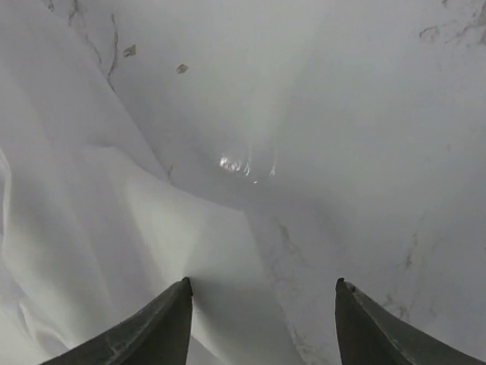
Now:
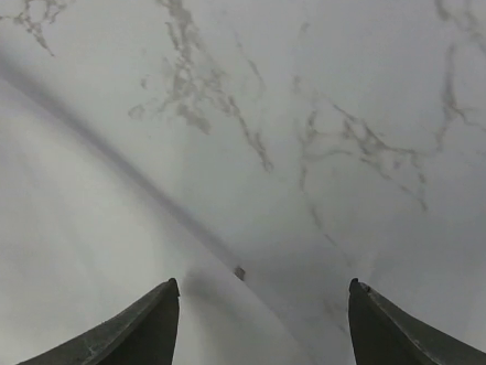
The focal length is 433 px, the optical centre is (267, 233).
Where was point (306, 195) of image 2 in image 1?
out of view
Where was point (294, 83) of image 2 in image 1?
out of view
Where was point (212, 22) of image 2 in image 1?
out of view
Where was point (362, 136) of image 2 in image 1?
out of view
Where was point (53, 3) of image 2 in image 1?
out of view
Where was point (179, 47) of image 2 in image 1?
out of view
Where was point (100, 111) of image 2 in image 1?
[386, 28]
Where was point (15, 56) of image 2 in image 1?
out of view
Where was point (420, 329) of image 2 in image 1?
on the gripper
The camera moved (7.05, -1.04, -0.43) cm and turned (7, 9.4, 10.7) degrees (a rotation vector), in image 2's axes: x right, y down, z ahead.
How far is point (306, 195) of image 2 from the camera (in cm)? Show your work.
Same point in image 1: out of view, so can't triangulate
Depth by eye ≈ 16.2 cm
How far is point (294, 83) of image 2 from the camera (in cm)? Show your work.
Same point in image 1: out of view, so can't triangulate
Depth by eye ≈ 16.0 cm
